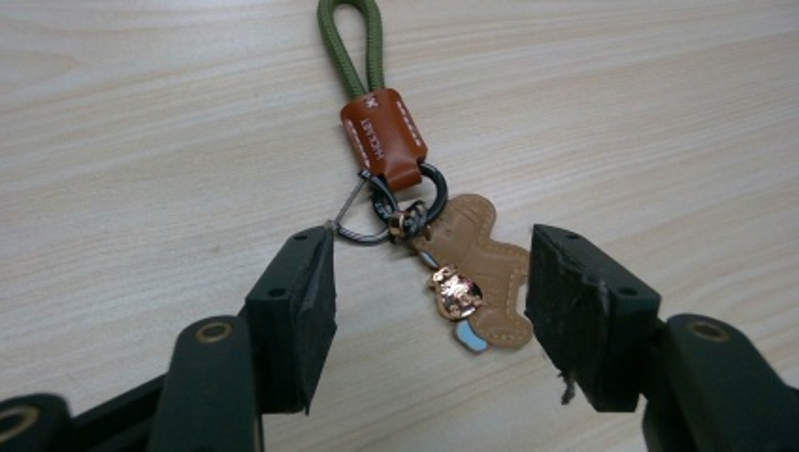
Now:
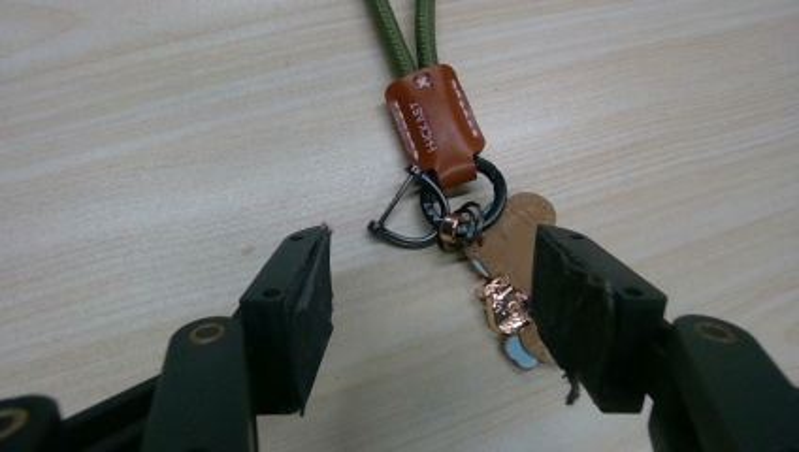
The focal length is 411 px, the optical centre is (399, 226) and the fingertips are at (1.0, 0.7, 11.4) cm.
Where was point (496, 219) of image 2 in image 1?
[438, 214]
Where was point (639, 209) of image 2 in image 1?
[575, 208]
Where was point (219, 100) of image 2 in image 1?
[195, 124]
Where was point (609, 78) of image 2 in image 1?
[540, 101]
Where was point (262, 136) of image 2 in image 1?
[232, 153]
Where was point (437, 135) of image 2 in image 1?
[385, 145]
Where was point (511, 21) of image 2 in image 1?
[451, 57]
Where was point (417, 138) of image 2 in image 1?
[367, 148]
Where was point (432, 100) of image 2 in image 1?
[380, 117]
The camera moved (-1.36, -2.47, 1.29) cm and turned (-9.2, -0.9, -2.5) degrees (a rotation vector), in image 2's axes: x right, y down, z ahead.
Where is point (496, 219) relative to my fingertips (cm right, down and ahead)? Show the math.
Same point in image 1: (438, 214)
Lens distortion: small
With the camera's turn undone = (438, 214) rotated by (9.2, 0.9, 2.5) degrees = (447, 149)
Disparity in y = 149 - 219 = -70 px
Pixels from centre = 149 - 226 = -77 px
Depth = (focal length × move down - pixels from centre × move ahead) / disparity = (411 × (-2.47) - (-77) × 1.29) / (-70) = (-1015.17 - (-99.33)) / (-70) = -915.84 / (-70) = 13.1 cm
Right of the camera = (x - centre x) × depth / focal length = (496 - 399) × 13.1 / 411 = 3.1 cm
Down from the camera = (y - centre y) × depth / focal length = (219 - 226) × 13.1 / 411 = -0.2 cm
Offset = (right, down, depth) - fingertips = (3.1, -0.2, 13.1) - (1.0, 0.7, 11.4) = (2.1, -0.9, 1.7) cm
If I closed now, would that point be between the fingertips? no
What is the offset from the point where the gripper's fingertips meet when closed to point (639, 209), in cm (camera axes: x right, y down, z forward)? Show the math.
Same point in image 1: (575, 208)
Lens distortion: small
With the camera's turn undone = (575, 208) rotated by (9.2, 0.9, 2.5) degrees = (588, 149)
Disparity in y = 149 - 209 = -60 px
Pixels from centre = 149 - 226 = -77 px
Depth = (focal length × move down - pixels from centre × move ahead) / disparity = (411 × (-2.47) - (-77) × 1.29) / (-60) = (-1015.17 - (-99.33)) / (-60) = -915.84 / (-60) = 15.3 cm
Right of the camera = (x - centre x) × depth / focal length = (639 - 399) × 15.3 / 411 = 8.9 cm
Down from the camera = (y - centre y) × depth / focal length = (209 - 226) × 15.3 / 411 = -0.6 cm
Offset = (right, down, depth) - fingertips = (8.9, -0.6, 15.3) - (1.0, 0.7, 11.4) = (7.9, -1.3, 3.9) cm
If I closed now, would that point be between the fingertips? no
